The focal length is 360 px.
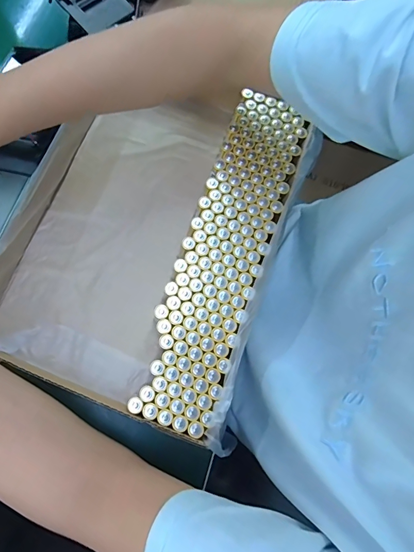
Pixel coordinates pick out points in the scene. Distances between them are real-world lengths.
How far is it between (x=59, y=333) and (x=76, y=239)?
104 mm

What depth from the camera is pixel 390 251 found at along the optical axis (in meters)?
0.298

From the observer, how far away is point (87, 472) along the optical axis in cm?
27.2

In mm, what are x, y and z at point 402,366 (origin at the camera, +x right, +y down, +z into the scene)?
(120, 57, 258)

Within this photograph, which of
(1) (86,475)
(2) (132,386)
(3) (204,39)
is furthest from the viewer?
(2) (132,386)

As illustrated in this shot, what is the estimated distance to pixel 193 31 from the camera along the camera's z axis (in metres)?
0.307

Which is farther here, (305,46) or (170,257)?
(170,257)

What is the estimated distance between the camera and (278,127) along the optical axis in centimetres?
41.3

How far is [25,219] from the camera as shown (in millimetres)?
340

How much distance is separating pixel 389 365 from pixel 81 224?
31.5cm

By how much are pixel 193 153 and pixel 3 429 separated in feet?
1.146

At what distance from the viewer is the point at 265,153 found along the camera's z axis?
1.321 ft

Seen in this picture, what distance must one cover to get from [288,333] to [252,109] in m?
0.254

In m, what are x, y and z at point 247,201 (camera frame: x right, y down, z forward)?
(0.037, -0.080, 0.386)

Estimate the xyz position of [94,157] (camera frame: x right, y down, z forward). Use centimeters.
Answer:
(-14.1, -14.5, 41.6)

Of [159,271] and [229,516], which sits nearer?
[229,516]

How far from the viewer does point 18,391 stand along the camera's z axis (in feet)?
0.917

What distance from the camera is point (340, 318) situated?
346 millimetres

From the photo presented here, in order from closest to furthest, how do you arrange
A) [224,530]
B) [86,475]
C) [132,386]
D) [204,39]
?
[224,530]
[86,475]
[204,39]
[132,386]

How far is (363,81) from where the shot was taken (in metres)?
0.264

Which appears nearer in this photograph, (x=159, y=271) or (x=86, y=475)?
(x=86, y=475)

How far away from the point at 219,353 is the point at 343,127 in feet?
0.720

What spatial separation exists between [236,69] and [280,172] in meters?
0.115
